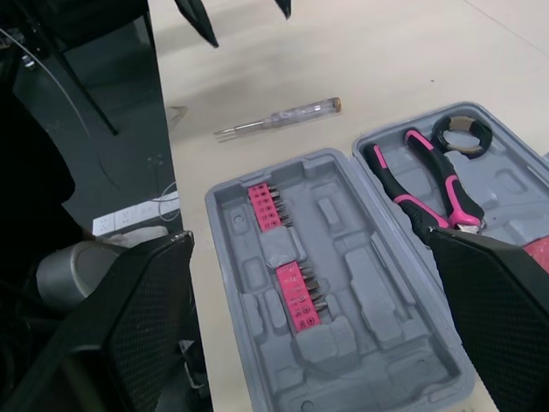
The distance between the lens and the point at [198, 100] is 39.5 cm.
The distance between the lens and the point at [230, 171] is 32.0 cm.
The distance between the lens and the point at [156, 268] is 7.4 cm.
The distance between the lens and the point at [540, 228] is 22.0 cm.
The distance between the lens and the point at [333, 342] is 19.9 cm.
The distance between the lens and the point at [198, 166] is 33.2 cm.
